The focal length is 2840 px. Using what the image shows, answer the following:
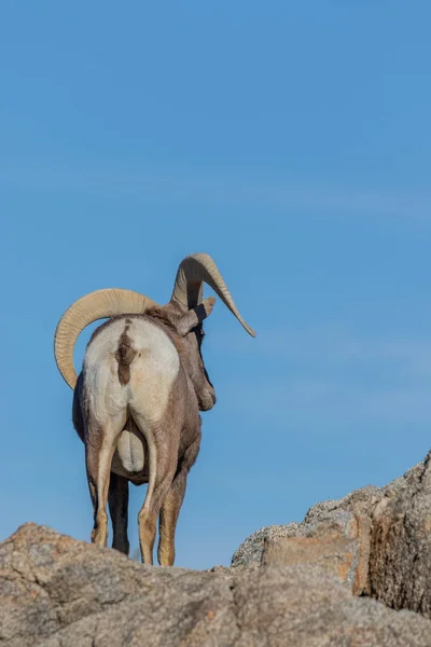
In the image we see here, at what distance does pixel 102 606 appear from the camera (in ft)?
68.9

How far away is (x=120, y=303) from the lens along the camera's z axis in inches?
1502

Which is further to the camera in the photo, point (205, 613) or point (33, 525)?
point (33, 525)

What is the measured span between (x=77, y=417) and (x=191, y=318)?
3.56m

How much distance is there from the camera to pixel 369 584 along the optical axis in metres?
23.3

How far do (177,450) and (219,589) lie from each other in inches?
612

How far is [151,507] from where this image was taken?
3309 cm

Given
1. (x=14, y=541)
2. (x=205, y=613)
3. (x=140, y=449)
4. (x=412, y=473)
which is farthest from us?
(x=140, y=449)

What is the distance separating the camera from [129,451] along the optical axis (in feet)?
111

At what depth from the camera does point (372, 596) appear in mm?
23172

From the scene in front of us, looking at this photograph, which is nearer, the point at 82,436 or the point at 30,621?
the point at 30,621

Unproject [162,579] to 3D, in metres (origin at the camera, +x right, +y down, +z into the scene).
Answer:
(-0.42, 2.00, 22.20)

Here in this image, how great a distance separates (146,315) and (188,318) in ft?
10.5

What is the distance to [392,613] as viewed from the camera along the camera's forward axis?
59.0 ft

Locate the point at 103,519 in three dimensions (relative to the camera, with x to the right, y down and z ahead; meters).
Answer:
(-1.28, 2.24, 32.47)

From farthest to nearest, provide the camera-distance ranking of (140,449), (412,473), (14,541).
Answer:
(140,449), (412,473), (14,541)

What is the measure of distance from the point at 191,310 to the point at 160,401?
18.3 ft

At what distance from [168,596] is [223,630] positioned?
1.50 meters

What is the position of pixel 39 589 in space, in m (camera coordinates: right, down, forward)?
(-1.32, 1.99, 21.25)

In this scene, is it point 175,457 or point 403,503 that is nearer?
point 403,503

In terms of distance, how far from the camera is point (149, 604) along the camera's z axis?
19.2m

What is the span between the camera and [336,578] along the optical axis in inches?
772

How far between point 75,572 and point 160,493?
12.1 m
